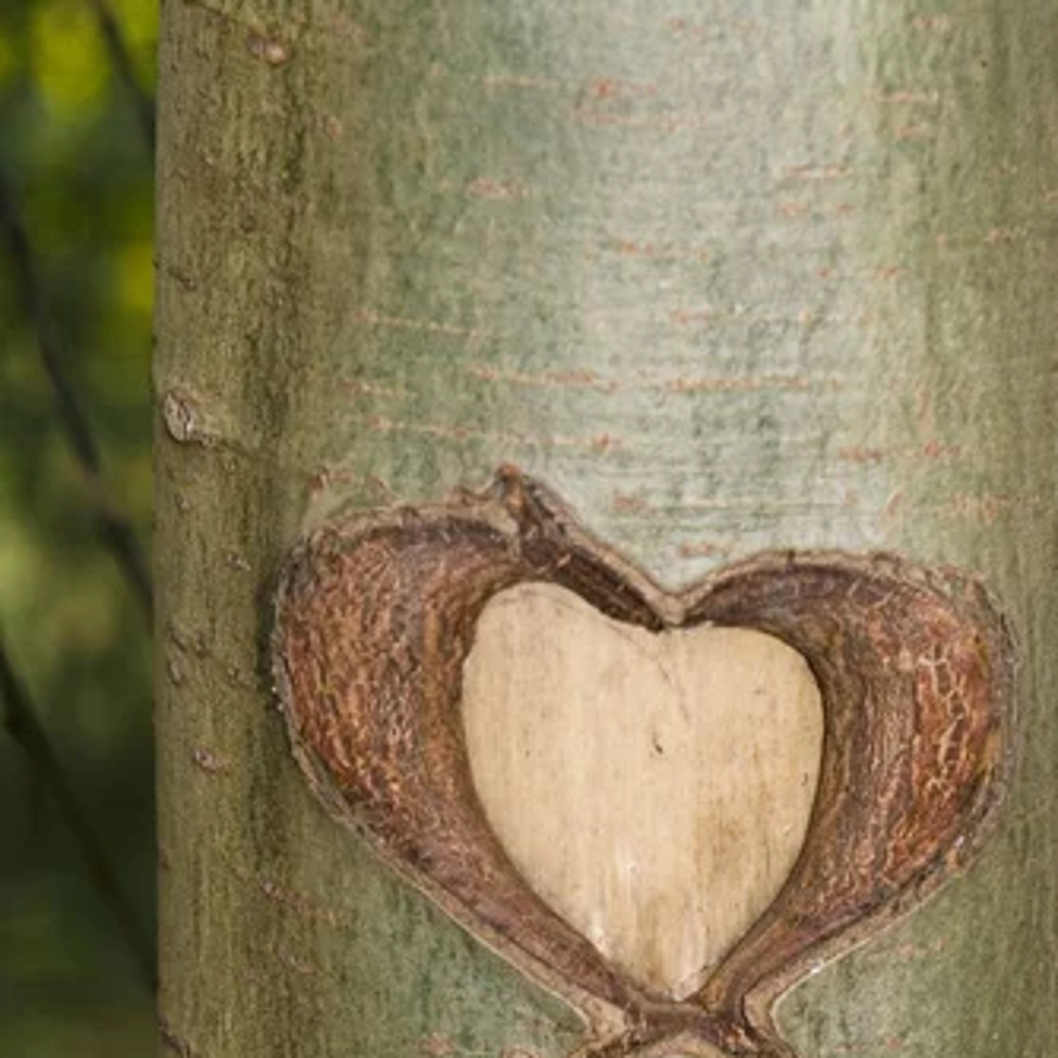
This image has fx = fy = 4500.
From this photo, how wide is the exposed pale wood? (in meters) 0.068 m
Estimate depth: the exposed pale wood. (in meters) 0.874 m
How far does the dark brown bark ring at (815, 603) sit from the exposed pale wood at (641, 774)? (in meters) 0.048 m
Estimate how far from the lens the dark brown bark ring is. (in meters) 0.861 m
